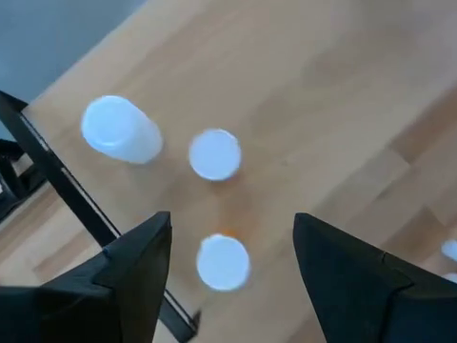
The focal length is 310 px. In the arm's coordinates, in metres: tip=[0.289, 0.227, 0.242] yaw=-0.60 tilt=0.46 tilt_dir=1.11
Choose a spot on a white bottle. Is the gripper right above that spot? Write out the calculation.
White bottle: pixel (120, 132)
Where the gripper would land: (236, 217)
Gap right in the image ≈ -0.061 m
Gap up in the image ≈ 0.047 m
Image right, in the arm's axes = (cos(yaw), sin(yaw)) = (cos(-0.60), sin(-0.60)) = (0.825, -0.565)
Image up, in the arm's axes = (-sin(yaw), cos(yaw)) = (0.565, 0.825)
Move = gap right × image right + gap up × image up = -0.061 × (0.825, -0.565) + 0.047 × (0.565, 0.825) = (-0.024, 0.073) m
Target = tip + move = (0.289, 0.227) + (-0.024, 0.073) = (0.265, 0.300) m
Distance to move = √((-0.024)² + 0.073²) = 0.077 m
Lined up (within 0.02 m)? 0.077 ≥ 0.02, so no
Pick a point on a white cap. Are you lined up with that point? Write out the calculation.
White cap: pixel (222, 261)
Where the gripper would land: (236, 217)
Gap right in the image ≈ -0.007 m
Gap up in the image ≈ -0.020 m
Image right, in the arm's axes = (cos(yaw), sin(yaw)) = (cos(-0.60), sin(-0.60)) = (0.825, -0.565)
Image up, in the arm's axes = (-sin(yaw), cos(yaw)) = (0.565, 0.825)
Move = gap right × image right + gap up × image up = -0.007 × (0.825, -0.565) + (-0.020) × (0.565, 0.825) = (-0.017, -0.013) m
Target = tip + move = (0.289, 0.227) + (-0.017, -0.013) = (0.272, 0.214) m
Distance to move = √((-0.017)² + (-0.013)²) = 0.021 m
Lined up (within 0.02 m)? 0.021 ≥ 0.02, so no
